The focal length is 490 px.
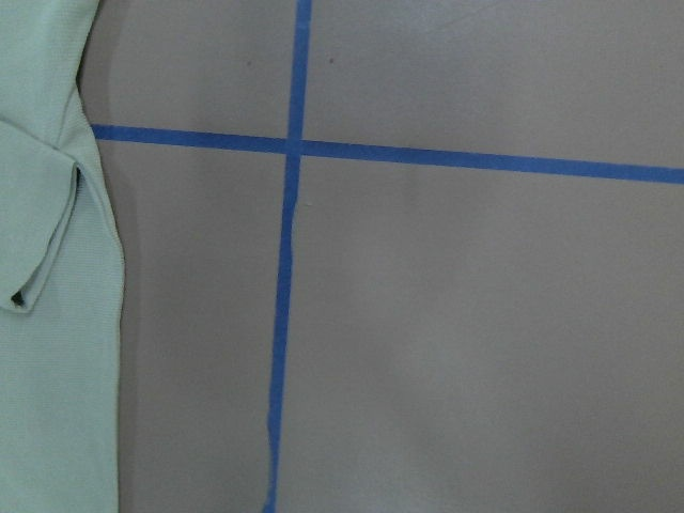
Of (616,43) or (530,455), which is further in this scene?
(530,455)

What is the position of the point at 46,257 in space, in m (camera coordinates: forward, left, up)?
(0.343, 0.206, -0.001)

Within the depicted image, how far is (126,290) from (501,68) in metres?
0.292

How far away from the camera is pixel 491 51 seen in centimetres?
31.9

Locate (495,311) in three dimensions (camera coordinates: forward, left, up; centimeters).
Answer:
(33.2, -10.2, -3.8)

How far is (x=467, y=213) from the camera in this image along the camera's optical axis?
1.075ft

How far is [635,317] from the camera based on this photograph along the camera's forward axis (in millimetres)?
329

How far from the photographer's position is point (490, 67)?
32.0 centimetres

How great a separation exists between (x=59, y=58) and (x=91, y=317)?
17.5 cm

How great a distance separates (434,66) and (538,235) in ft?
0.426

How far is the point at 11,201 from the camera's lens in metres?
0.341

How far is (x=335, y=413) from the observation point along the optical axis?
1.126ft

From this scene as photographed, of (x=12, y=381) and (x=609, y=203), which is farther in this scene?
(x=12, y=381)

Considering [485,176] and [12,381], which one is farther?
[12,381]

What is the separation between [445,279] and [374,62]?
15.0cm

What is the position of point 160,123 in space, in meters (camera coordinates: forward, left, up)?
(0.333, 0.123, 0.089)

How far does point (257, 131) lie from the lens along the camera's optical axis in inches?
13.00

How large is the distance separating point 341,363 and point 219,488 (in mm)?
127

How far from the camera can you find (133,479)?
0.354 m

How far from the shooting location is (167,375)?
0.347 meters

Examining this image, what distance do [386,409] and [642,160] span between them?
236 millimetres
